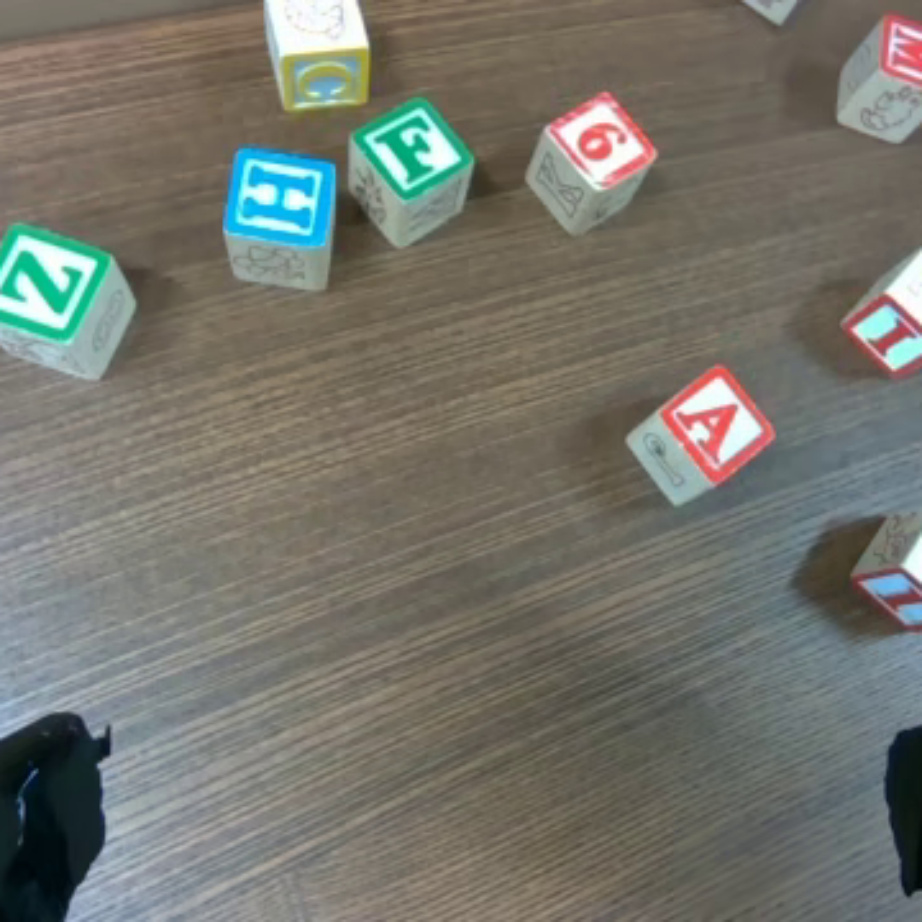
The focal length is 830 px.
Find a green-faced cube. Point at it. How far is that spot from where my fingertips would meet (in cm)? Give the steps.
Where the fingertips would meet: pixel (503, 756), depth ≈ 9.5 cm
Green-faced cube: pixel (411, 154), depth ≈ 26.5 cm
Ahead = object depth - fingertip depth = 26.5 - 9.5 = 17.0 cm
Right of the fingertips ≈ -3.1 cm
Down from the fingertips ≈ -13.2 cm
Total distance = √(ahead² + right² + down²) = √(17.0² + (-3.1)² + (-13.2)²) = 21.7 cm
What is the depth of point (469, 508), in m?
0.269
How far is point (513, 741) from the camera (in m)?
0.252
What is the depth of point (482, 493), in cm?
27.1
